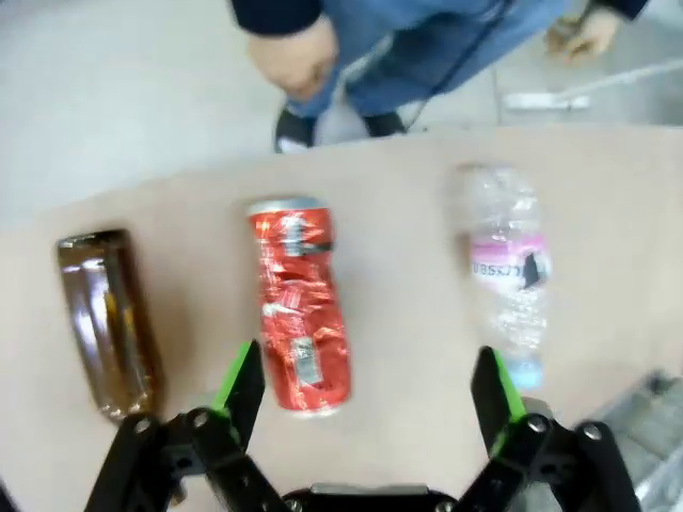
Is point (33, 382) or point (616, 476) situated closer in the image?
point (616, 476)

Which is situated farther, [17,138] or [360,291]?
[17,138]

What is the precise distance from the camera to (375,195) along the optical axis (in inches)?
10.63

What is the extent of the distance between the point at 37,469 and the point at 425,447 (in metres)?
0.347

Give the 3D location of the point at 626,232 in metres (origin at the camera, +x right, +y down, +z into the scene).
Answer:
(0.304, -0.032, 0.333)

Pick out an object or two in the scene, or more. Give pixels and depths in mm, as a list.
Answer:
- red can (299,319): 219 mm

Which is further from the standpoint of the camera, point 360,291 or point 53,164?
point 53,164

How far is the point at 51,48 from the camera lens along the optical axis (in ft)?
2.712

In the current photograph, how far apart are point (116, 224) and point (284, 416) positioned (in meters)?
0.182

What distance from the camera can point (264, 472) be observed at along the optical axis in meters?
0.270

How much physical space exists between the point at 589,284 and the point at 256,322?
0.308m

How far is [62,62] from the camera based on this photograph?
2.773 feet

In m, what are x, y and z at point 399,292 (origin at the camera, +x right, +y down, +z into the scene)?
(0.042, 0.023, 0.280)

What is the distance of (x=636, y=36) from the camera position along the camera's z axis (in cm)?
136.1

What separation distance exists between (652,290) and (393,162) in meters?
0.357

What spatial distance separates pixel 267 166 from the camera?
0.829ft

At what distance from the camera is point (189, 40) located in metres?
0.937

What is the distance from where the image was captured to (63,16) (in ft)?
2.689
